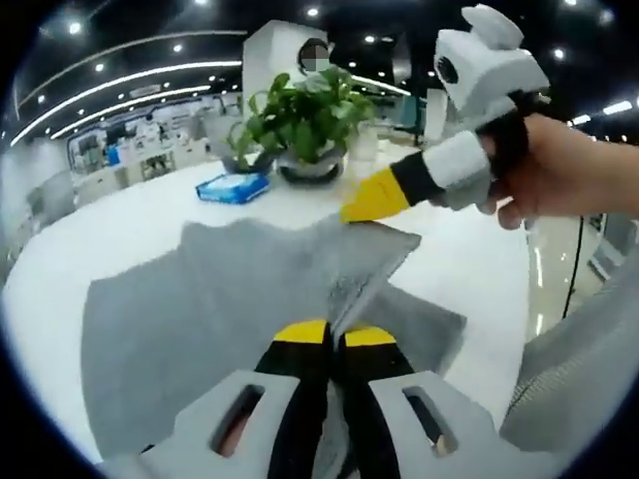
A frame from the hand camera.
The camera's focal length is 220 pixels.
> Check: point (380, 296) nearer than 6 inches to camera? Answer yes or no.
no
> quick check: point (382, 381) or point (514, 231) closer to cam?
point (382, 381)
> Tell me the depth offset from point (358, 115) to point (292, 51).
79.6 inches
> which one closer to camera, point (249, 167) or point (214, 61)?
point (249, 167)
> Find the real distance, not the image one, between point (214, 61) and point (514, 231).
224.2 inches
